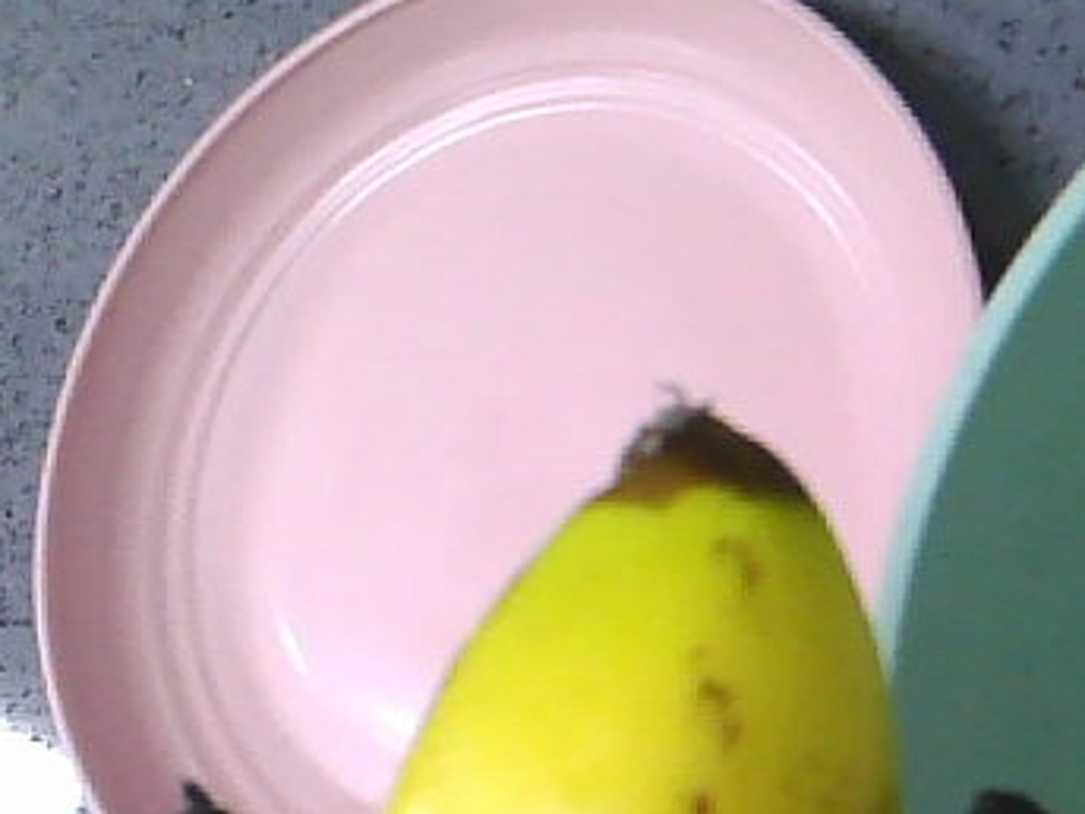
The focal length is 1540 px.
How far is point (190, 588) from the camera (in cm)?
31.9
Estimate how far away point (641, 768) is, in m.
0.09
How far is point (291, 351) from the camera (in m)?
0.33
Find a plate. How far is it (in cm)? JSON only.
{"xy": [575, 184], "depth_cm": 30.1}
